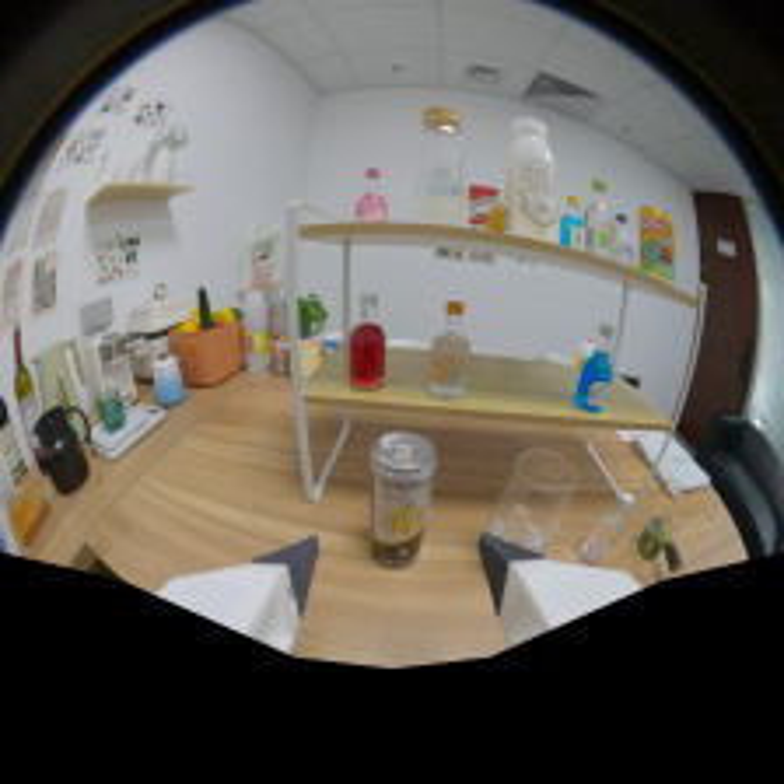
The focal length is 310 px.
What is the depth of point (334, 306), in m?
2.108
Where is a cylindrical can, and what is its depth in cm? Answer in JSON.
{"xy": [400, 498], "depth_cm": 23.9}
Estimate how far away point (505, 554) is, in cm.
9.9
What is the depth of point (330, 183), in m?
1.739
